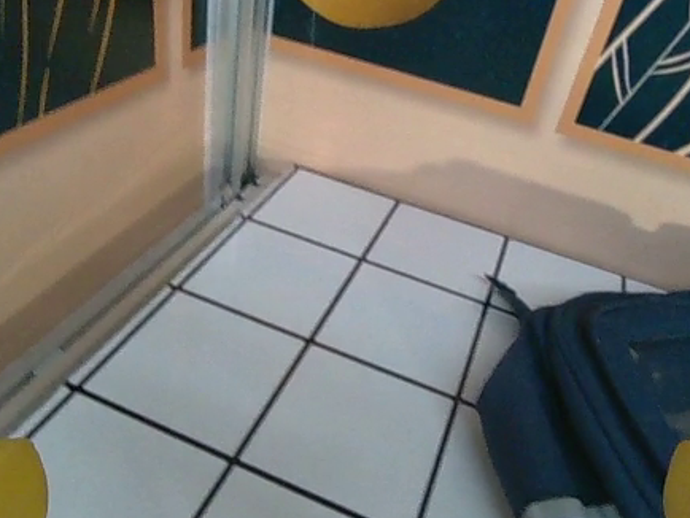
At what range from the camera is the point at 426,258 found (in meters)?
0.501

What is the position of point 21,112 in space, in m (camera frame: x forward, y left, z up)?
(0.353, 0.184, 0.083)

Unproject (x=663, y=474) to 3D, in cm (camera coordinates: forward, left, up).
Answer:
(29.6, -15.0, -10.1)

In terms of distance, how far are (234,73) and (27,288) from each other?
243mm

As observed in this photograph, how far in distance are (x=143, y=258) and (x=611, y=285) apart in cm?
37.4

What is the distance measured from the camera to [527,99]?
48.0 centimetres

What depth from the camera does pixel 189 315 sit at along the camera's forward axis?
41.1cm

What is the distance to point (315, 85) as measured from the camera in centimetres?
53.8

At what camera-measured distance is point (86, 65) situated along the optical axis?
0.389 m

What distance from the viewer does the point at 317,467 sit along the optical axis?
0.335 metres

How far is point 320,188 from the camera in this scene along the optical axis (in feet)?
1.829

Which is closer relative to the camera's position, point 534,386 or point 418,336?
point 534,386

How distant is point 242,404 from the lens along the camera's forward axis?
36.0cm

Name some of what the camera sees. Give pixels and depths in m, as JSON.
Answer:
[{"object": "student bag", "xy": [682, 415], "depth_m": 0.330}]

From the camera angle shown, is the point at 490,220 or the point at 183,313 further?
the point at 490,220

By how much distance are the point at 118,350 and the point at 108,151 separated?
0.144m

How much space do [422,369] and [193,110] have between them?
0.286 metres

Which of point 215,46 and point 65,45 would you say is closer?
point 65,45
